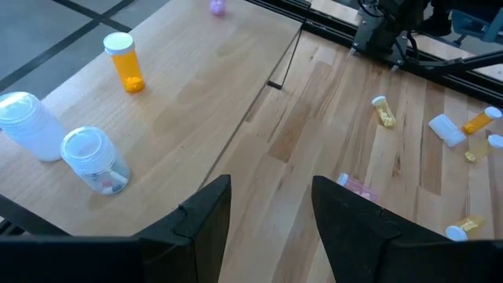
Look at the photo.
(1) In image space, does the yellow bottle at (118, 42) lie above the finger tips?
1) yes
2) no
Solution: 1
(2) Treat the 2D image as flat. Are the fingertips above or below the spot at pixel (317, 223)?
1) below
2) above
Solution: 2
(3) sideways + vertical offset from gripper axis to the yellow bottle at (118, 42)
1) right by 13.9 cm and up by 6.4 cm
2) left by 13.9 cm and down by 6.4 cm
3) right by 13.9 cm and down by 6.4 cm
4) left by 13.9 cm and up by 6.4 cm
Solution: 4
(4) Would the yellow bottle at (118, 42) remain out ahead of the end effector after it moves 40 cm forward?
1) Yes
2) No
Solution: 2
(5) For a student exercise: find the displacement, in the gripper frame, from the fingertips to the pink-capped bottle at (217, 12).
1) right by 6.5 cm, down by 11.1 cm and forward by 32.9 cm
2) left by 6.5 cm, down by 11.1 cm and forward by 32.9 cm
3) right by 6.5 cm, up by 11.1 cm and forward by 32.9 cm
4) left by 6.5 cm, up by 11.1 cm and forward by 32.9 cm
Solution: 4
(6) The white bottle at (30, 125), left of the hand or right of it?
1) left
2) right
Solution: 1
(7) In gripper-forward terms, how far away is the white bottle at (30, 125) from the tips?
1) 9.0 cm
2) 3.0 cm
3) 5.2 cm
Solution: 1
